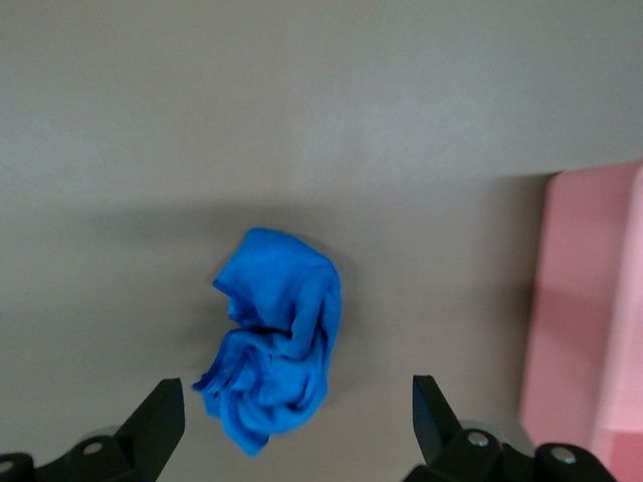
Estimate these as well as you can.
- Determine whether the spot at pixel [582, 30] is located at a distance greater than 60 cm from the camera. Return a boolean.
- false
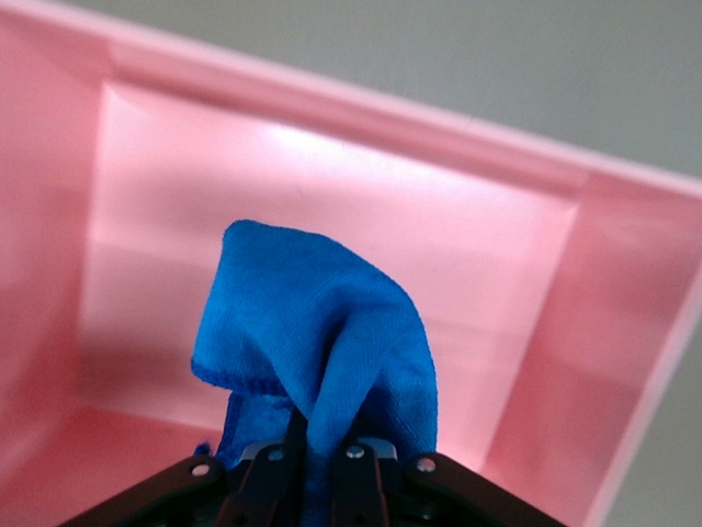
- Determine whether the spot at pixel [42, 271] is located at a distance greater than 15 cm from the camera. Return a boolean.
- true
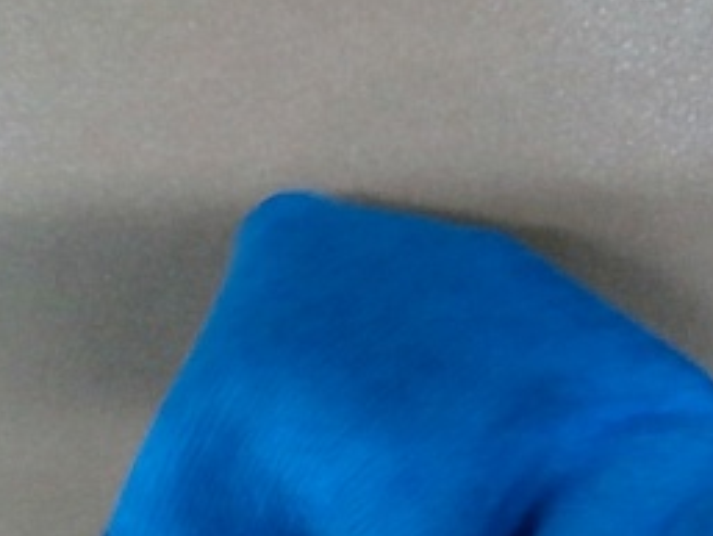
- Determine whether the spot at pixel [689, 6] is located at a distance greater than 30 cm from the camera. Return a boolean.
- false
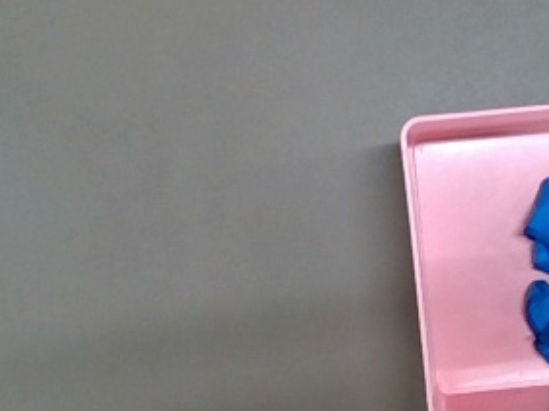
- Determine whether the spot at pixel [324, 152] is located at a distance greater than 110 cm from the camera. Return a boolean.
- false
